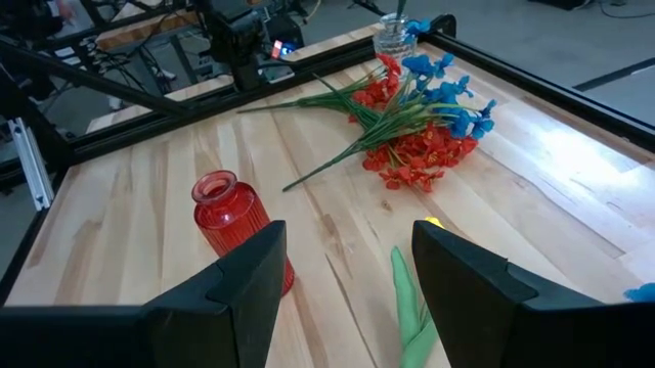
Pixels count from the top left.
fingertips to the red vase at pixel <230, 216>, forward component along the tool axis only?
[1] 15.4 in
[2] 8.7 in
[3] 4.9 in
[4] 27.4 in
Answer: 3
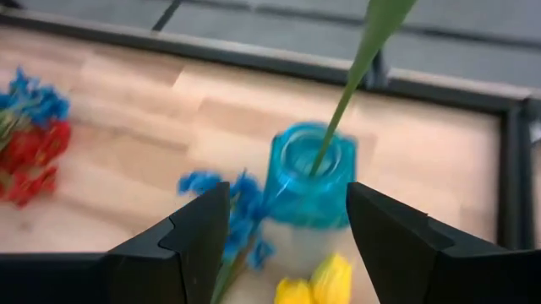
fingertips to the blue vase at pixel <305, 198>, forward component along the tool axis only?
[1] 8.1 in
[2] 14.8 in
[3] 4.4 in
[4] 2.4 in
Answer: 4
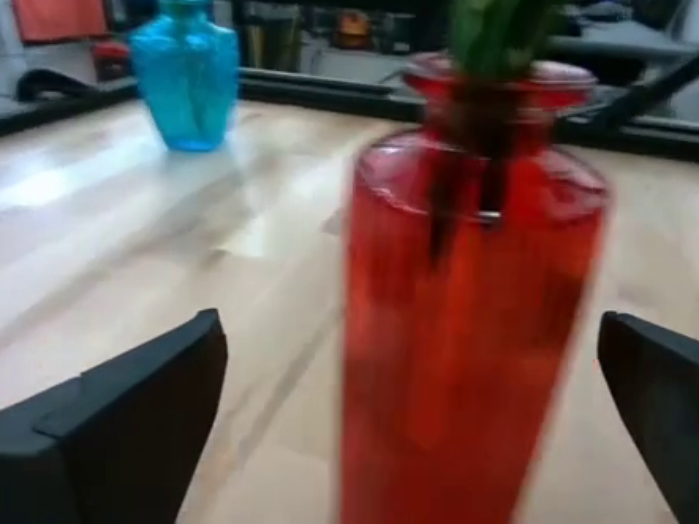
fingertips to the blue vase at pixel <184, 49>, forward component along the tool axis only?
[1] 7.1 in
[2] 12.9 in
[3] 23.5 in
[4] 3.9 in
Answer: 2
